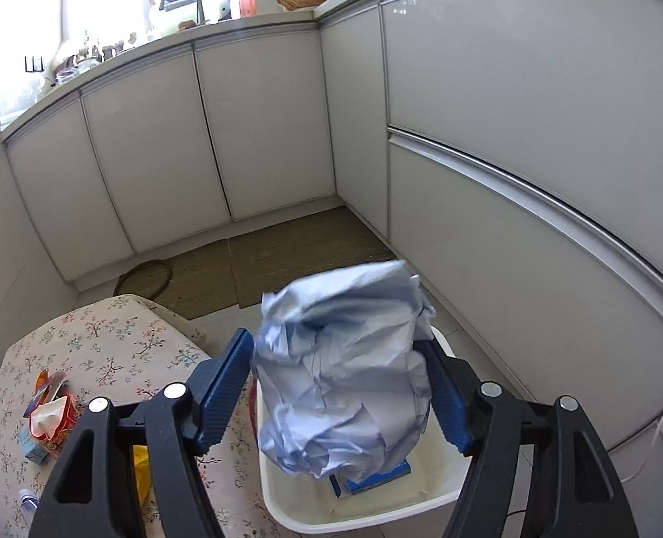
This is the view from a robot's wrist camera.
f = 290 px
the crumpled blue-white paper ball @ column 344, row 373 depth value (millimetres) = 80
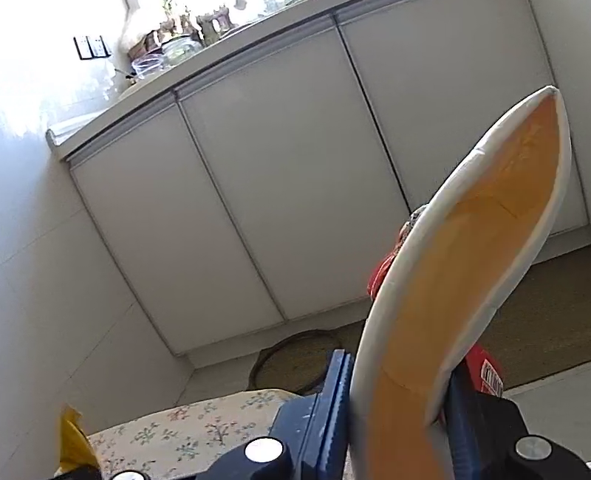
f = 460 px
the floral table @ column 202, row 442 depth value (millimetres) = 553
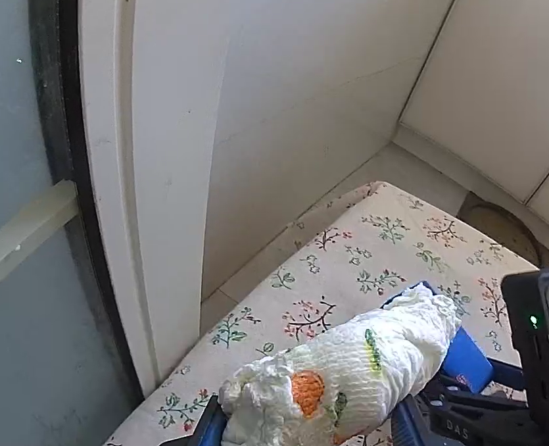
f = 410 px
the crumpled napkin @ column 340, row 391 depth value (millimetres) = 95
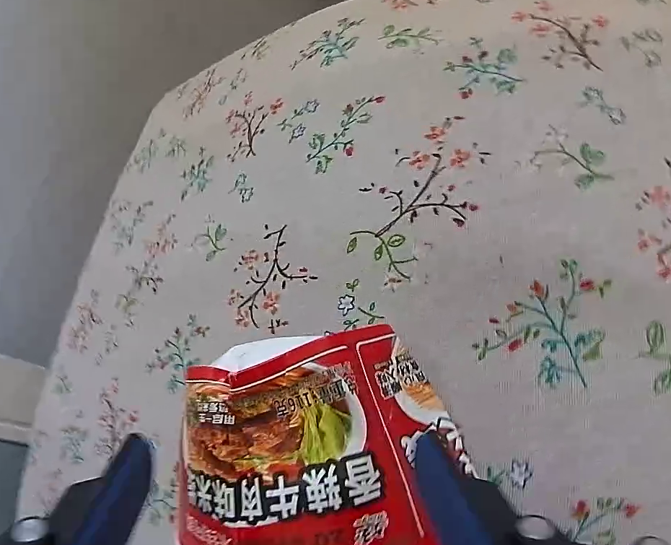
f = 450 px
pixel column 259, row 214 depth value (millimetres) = 247
